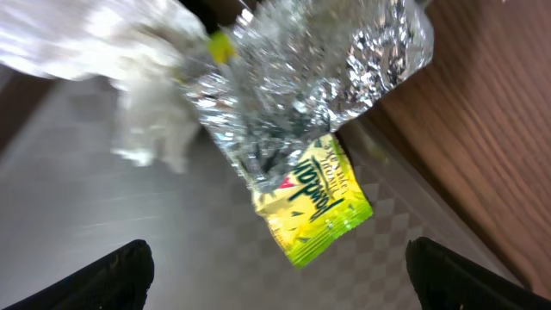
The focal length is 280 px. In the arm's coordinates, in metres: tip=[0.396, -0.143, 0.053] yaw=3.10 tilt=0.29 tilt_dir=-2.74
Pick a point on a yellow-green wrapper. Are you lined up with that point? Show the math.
Yellow-green wrapper: at (316, 207)
Where the gripper would land: (253, 199)
Gap right in the picture ~ 0.033 m
Gap up in the picture ~ -0.011 m
Picture right, in the arm's axes = (cos(yaw), sin(yaw)) = (cos(3.10), sin(3.10)) = (-0.999, 0.042)
Picture up, in the arm's axes = (-sin(yaw), cos(yaw)) = (-0.042, -0.999)
Move = gap right * picture right + gap up * picture up = 0.033 * (-0.999, 0.042) + (-0.011) * (-0.042, -0.999) = (-0.033, 0.012) m
New position = tip + move = (0.396, -0.143) + (-0.033, 0.012) = (0.363, -0.131) m
Length of the move = sqrt((-0.033)**2 + 0.012**2) = 0.035 m
Lined up (within 0.02 m)? 0.035 >= 0.02, so no
